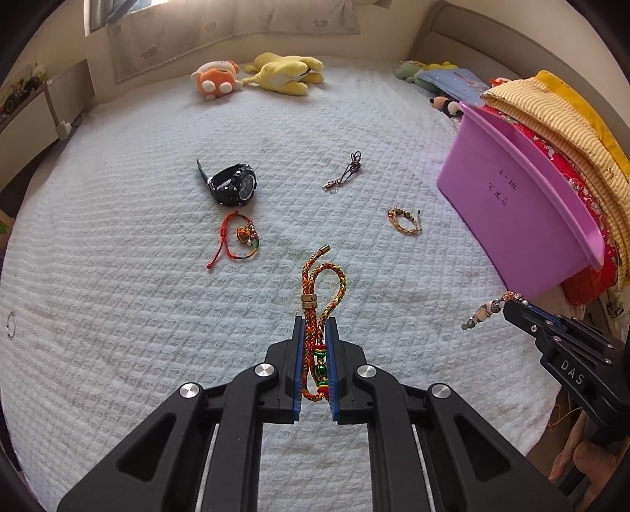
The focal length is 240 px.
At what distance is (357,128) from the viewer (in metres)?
0.50

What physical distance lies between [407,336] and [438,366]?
59 millimetres

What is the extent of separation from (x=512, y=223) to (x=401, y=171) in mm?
235

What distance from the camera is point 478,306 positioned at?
29.9 centimetres

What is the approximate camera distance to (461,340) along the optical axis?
0.891 ft

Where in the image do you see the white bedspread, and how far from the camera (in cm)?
(117, 315), 22.3 cm

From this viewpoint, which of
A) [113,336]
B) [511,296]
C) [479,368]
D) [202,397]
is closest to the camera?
[202,397]

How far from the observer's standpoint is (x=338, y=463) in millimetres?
184

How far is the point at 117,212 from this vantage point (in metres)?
0.29

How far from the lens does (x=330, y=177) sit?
15.47 inches

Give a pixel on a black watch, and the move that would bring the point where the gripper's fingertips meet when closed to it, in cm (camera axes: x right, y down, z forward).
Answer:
[232,184], offset (-11.3, -14.2, 17.4)

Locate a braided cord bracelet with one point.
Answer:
[321, 287]

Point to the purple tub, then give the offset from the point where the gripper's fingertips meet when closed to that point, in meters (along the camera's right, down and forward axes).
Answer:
(512, 205), offset (0.304, -0.125, 0.143)

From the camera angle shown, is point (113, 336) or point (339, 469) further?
point (113, 336)

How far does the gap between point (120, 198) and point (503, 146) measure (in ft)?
2.05

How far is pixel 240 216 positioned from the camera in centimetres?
31.9

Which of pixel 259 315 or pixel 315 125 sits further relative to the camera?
pixel 315 125

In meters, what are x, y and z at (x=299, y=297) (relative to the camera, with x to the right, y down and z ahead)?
(-0.018, 0.040, 0.279)

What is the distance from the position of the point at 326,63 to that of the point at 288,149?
812 millimetres

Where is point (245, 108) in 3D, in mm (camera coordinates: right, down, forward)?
(-174, -385, 492)

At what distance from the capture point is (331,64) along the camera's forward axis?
0.82 metres
